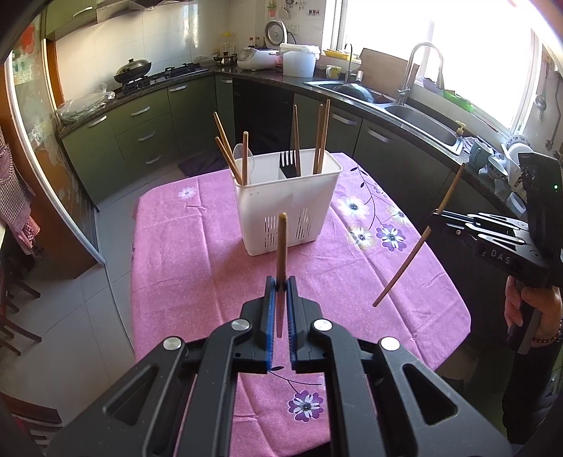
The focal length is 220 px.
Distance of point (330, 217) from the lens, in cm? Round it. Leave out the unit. 43
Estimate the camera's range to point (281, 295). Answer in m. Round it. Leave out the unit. 0.12
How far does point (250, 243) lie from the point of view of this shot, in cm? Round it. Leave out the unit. 33
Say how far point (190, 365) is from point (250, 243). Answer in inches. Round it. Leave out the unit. 11
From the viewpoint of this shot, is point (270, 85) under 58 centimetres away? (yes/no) no
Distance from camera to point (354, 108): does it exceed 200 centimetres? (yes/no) no
